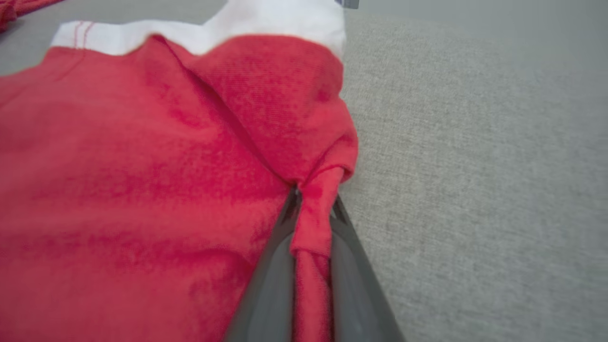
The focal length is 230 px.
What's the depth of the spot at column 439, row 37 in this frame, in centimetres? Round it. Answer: About 19 centimetres from the camera.
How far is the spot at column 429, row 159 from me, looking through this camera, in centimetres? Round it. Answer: Looks like 11 centimetres.
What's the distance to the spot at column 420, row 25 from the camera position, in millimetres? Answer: That's 208 millimetres.
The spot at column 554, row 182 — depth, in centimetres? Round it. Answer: 11 centimetres from the camera.
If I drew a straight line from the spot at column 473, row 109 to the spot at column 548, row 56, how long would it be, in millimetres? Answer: I'd say 125 millimetres.
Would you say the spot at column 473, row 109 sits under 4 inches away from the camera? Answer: No
